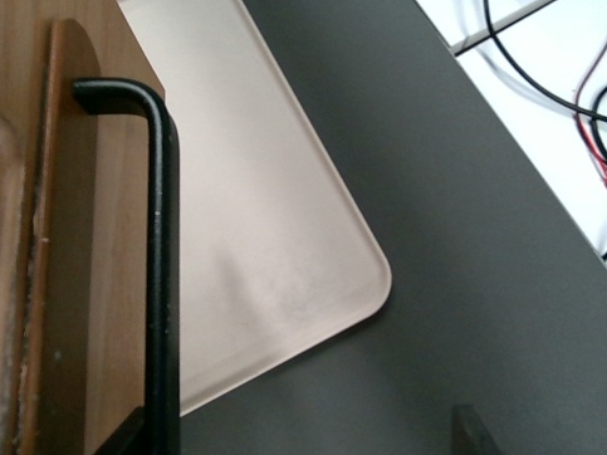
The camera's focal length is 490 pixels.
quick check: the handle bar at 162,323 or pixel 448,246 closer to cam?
the handle bar at 162,323
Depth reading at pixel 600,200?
398 mm
